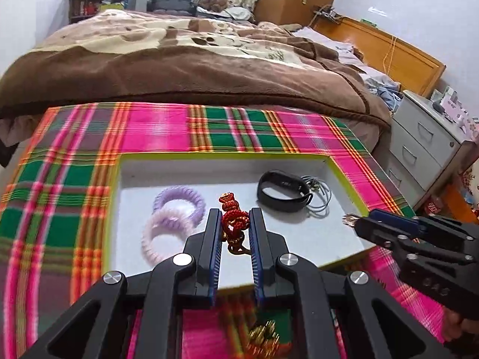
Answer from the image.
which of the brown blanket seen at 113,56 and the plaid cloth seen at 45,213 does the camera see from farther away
From the camera's viewpoint, the farther of the brown blanket seen at 113,56 and the plaid cloth seen at 45,213 is the brown blanket.
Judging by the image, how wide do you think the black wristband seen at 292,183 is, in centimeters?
The black wristband seen at 292,183 measures 6.8 cm across.
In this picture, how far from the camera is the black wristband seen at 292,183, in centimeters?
The image puts the black wristband seen at 292,183 at a depth of 28.2 cm.
